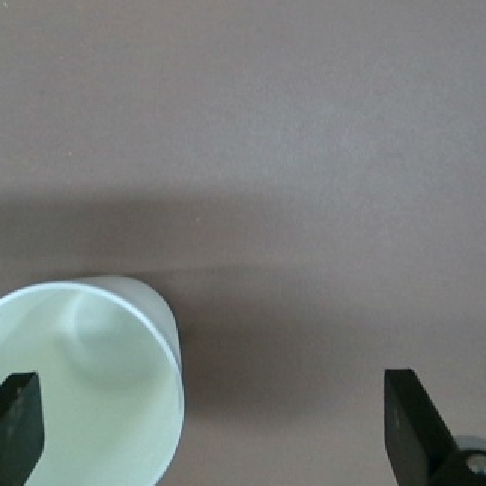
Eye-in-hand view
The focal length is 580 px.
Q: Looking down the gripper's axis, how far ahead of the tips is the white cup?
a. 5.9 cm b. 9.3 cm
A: b. 9.3 cm
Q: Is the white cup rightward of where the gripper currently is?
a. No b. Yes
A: a. No
